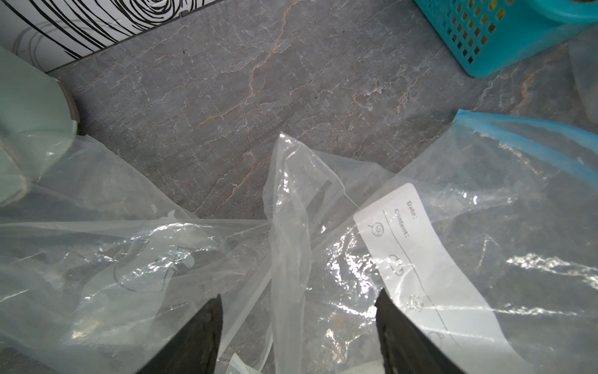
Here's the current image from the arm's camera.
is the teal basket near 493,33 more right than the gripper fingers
yes
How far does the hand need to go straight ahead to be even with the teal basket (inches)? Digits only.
6.7
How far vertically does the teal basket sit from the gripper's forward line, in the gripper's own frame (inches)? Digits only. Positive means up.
4.8
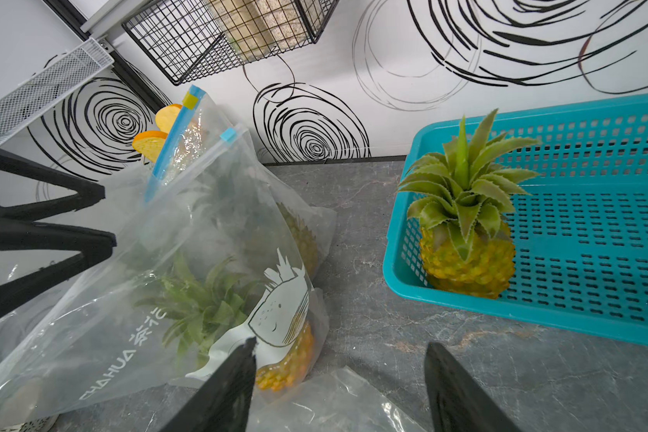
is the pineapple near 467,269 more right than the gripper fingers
yes
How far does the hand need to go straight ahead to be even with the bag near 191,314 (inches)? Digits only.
4.4
